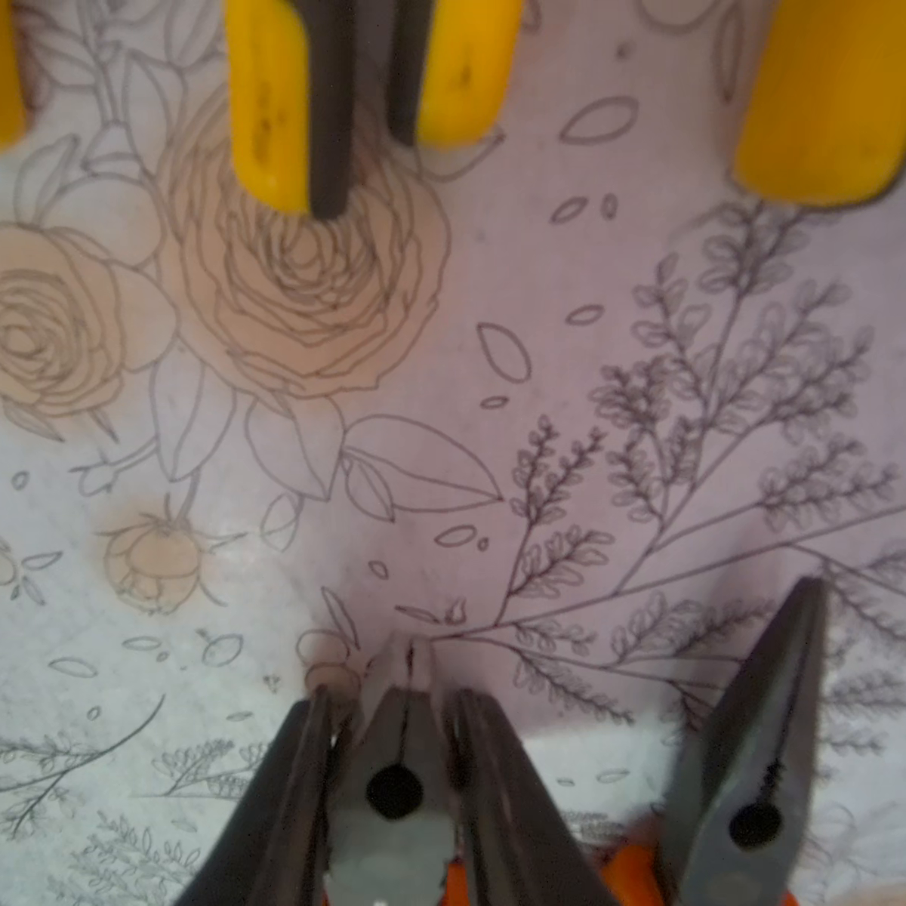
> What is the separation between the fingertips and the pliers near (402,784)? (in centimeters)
1.4 cm
